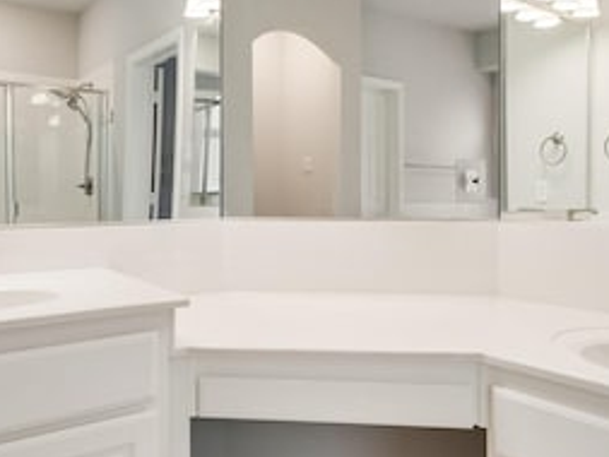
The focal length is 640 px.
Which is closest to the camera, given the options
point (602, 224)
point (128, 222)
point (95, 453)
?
point (95, 453)

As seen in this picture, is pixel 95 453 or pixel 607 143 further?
pixel 607 143

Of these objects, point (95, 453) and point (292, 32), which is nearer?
point (95, 453)

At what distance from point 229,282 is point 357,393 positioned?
0.71 m

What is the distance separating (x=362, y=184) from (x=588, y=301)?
0.66 meters

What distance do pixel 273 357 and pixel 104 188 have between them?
74cm

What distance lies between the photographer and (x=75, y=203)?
66.1 inches

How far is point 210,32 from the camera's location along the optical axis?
5.95ft

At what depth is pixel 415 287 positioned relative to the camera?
1.76m

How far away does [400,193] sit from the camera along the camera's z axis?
176 cm

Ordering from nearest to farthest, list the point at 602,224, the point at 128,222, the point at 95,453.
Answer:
the point at 95,453, the point at 602,224, the point at 128,222

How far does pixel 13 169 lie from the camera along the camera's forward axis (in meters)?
1.58

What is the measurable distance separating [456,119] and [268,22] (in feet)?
1.97

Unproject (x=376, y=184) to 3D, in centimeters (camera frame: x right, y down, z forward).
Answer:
(21, -13, 177)

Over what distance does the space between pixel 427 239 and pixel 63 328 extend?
3.23 ft

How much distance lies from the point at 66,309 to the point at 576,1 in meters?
1.34

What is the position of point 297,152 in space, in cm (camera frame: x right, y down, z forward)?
(-1, -22, 180)

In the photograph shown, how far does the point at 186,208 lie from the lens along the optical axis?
1.83 meters

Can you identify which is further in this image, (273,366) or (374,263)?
(374,263)

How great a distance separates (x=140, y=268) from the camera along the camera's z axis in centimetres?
176

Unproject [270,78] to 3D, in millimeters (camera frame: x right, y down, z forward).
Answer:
(-90, -434, 1796)

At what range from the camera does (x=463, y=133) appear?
1718 millimetres

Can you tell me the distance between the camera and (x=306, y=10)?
5.84ft
